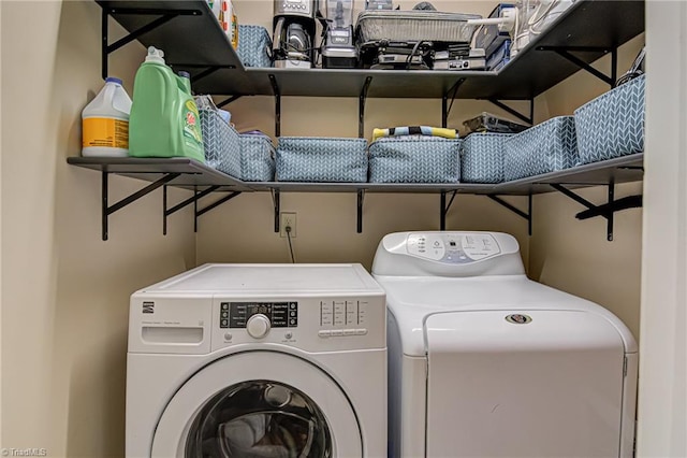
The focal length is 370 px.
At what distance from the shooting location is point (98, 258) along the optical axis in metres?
1.12

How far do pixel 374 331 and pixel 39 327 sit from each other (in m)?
0.83

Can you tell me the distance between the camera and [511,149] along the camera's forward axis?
1.53 m

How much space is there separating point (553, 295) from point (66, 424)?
1.54 metres

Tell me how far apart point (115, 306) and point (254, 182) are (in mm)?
681

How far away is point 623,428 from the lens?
3.37 feet

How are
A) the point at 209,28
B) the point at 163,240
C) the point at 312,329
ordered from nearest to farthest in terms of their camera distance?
the point at 312,329 → the point at 209,28 → the point at 163,240

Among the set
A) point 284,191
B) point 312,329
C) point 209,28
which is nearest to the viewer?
point 312,329

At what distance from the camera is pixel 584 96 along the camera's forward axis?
1.56 m

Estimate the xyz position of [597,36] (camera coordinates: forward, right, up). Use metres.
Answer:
(1.29, 0.89, 0.67)

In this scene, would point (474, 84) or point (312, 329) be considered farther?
point (474, 84)

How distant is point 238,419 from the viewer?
3.77 feet

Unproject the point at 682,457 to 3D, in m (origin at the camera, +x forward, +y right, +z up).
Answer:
(0.41, 0.38, -0.25)

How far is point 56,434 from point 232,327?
516 mm

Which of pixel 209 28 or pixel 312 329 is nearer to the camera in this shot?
pixel 312 329

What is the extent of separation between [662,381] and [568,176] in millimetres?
876

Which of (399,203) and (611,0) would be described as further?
(399,203)

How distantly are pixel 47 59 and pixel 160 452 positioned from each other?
1.03 meters

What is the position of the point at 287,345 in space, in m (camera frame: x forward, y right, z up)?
(1.00, -0.15, -0.31)

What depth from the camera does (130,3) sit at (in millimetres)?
1087

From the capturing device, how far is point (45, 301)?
0.91 meters

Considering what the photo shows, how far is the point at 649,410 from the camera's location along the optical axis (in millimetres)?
454

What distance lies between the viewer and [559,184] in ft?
4.63
